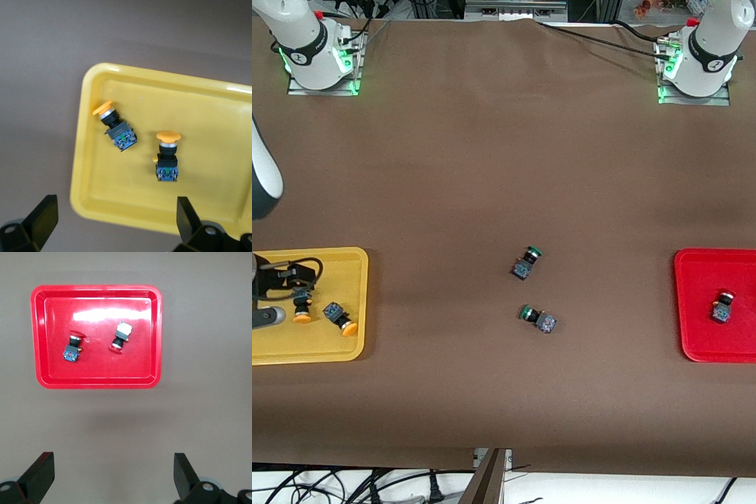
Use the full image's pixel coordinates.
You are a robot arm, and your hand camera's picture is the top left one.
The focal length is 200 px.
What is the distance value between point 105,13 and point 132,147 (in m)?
0.222

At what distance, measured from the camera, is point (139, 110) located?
1.121ft

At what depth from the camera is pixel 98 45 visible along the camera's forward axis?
12.98 inches

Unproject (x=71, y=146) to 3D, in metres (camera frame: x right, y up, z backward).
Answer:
(-0.097, -0.037, -0.363)

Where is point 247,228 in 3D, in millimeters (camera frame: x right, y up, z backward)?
(213, -180, -345)

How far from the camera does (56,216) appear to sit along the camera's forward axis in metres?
0.149

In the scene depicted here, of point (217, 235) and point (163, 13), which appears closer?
point (217, 235)

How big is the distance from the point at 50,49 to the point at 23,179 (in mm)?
240

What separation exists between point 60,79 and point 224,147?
0.302 meters

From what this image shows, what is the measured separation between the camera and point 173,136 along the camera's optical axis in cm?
32.4

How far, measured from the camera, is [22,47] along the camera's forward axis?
34.1 centimetres

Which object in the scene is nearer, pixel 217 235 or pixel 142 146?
pixel 217 235

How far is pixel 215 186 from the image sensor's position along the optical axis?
35.4 cm

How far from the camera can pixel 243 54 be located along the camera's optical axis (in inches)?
12.32

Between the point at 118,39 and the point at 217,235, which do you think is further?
the point at 118,39

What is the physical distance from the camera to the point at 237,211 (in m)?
0.358

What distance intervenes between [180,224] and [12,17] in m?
0.384

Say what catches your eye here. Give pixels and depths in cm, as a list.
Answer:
- tray [82,157]: 34.0 cm
